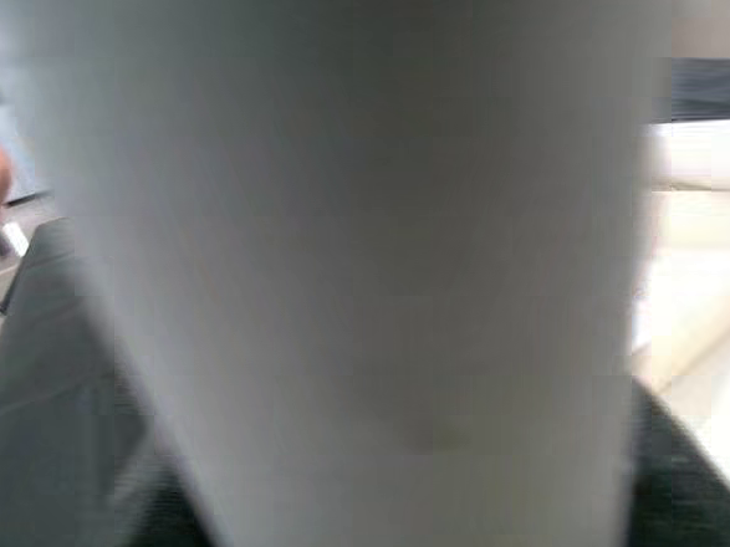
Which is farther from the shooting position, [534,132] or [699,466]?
[699,466]

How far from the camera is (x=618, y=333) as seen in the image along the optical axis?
2.17 inches

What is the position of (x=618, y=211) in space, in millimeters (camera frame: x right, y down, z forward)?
(24, -6, 49)

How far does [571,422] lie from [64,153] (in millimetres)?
60

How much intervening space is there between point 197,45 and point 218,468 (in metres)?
0.049

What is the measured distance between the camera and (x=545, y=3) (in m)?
0.039

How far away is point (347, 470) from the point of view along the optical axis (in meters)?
0.058

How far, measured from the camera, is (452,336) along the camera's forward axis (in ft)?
0.161

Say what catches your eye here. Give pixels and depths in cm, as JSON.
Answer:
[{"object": "leg", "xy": [378, 252], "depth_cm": 4.6}]

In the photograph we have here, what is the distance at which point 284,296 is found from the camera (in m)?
0.049

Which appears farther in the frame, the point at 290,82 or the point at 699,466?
the point at 699,466

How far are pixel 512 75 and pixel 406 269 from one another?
18 millimetres

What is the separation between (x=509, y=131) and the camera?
0.042m

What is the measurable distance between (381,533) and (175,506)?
0.085 ft

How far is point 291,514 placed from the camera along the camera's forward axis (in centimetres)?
6.3

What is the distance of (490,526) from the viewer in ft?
0.200

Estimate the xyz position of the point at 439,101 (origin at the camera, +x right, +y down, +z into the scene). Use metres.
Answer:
(0.006, -0.014, 0.041)

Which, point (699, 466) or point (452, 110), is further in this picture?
point (699, 466)
